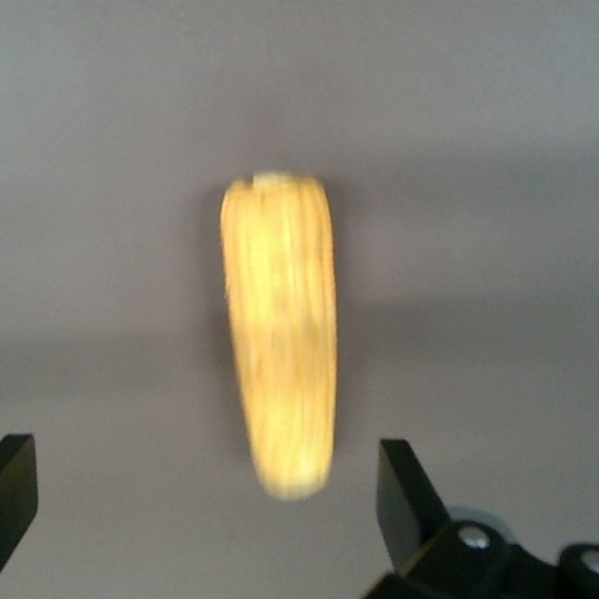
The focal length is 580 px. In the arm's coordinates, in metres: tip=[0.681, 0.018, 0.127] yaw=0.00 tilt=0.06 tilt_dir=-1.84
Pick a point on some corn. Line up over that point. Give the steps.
Corn: pixel (280, 343)
Where the gripper would land: (228, 328)
Gap right in the picture ≈ 0.024 m
Gap up in the picture ≈ -0.004 m
Picture right, in the arm's axes = (cos(yaw), sin(yaw)) = (cos(0.00), sin(0.00)) = (1.000, 0.000)
Picture up, in the arm's axes = (-sin(yaw), cos(yaw)) = (0.000, 1.000)
Move = gap right × picture right + gap up × picture up = 0.024 × (1.000, 0.000) + (-0.004) × (0.000, 1.000) = (0.024, -0.004) m
Goal = tip + move = (0.681, 0.018) + (0.024, -0.004) = (0.705, 0.014) m
Length of the move = √(0.024² + (-0.004)²) = 0.024 m
Lined up to begin with (within 0.02 m)? 0.024 ≥ 0.02, so no
